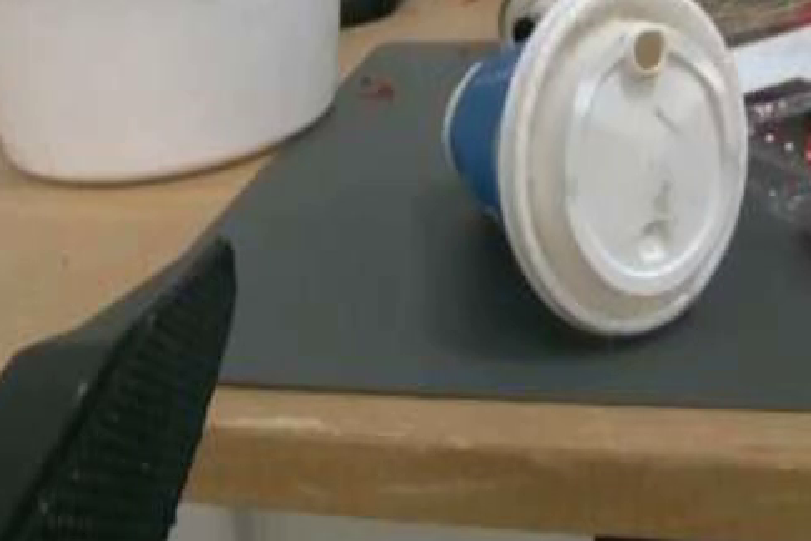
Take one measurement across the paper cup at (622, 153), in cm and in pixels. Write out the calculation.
True size ≈ 8.8 cm
Opposite edges: (503, 228), (739, 81)
Size in the image = sqrt((739 - 503)^2 + (228 - 81)^2) = 278 px
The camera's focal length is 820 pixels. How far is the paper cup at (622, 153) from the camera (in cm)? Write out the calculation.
Depth = focal length * true size / size in the image = 820 * 8.8 / 278 = 26.0 cm
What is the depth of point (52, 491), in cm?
7.3
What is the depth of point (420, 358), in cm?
26.8
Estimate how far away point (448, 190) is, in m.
0.387
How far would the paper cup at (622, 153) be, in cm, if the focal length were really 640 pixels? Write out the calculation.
Depth = focal length * true size / size in the image = 640 * 8.8 / 278 = 20.3 cm
